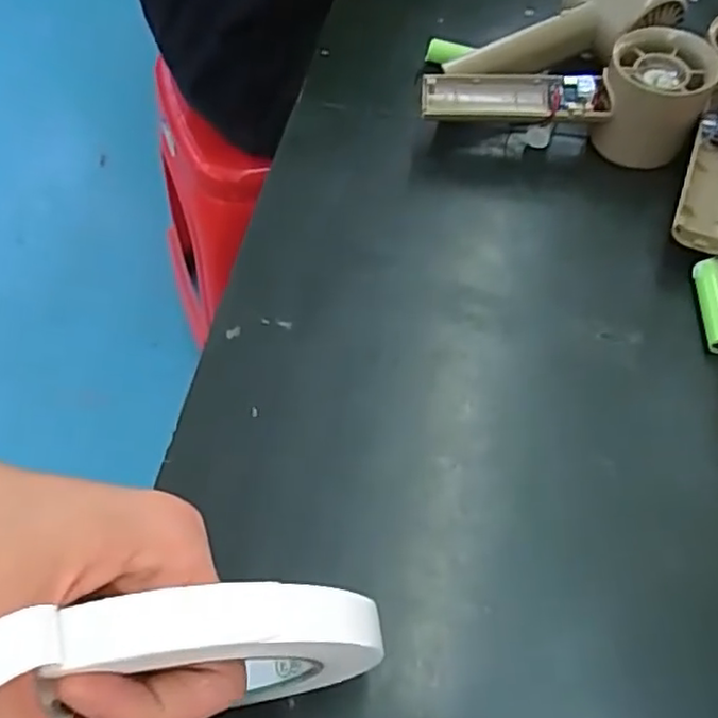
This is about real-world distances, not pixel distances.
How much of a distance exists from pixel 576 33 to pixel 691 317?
7.67 inches

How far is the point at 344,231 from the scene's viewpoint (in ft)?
1.291

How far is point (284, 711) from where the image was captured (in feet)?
0.885

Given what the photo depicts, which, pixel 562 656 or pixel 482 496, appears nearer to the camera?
pixel 562 656

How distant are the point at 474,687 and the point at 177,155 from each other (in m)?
0.753

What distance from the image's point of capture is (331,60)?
1.571 ft

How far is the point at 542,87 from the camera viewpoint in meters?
0.405

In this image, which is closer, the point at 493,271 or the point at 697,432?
the point at 697,432

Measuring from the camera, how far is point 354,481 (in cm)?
31.8

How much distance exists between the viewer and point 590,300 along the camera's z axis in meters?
0.364

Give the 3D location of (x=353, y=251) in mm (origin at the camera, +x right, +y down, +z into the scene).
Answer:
(-3, -59, 384)

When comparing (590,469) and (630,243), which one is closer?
(590,469)

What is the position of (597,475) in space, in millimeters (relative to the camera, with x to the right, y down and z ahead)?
(108, 53, 317)

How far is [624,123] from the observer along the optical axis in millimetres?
388

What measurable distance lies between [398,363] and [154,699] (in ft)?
0.657

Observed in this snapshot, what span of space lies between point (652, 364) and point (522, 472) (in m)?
0.091

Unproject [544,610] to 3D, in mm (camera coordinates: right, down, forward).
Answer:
(77, 104, 291)

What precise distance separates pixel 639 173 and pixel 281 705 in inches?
13.37

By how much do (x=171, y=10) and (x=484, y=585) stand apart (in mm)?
658

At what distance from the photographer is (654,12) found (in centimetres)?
40.6

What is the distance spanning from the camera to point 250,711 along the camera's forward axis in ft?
0.881

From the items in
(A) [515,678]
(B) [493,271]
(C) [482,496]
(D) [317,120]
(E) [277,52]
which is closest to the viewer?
(A) [515,678]

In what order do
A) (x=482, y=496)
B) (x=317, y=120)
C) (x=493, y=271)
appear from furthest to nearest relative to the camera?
(x=317, y=120) > (x=493, y=271) > (x=482, y=496)
